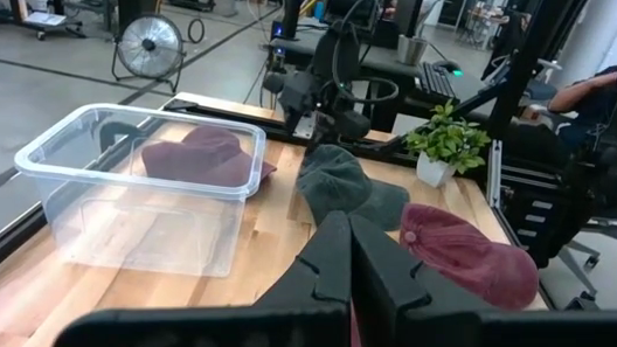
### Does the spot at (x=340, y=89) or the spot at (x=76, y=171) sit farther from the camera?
The spot at (x=340, y=89)

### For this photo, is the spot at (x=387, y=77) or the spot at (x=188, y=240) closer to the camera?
The spot at (x=188, y=240)

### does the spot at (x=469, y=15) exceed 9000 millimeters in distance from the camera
No

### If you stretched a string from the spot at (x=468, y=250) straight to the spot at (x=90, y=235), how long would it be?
493 millimeters

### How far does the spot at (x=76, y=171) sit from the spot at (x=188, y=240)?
143 millimeters

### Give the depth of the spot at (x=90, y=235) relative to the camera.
444 millimeters

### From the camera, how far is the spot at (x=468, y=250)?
538 millimeters

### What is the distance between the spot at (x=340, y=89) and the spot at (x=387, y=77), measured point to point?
590 millimeters

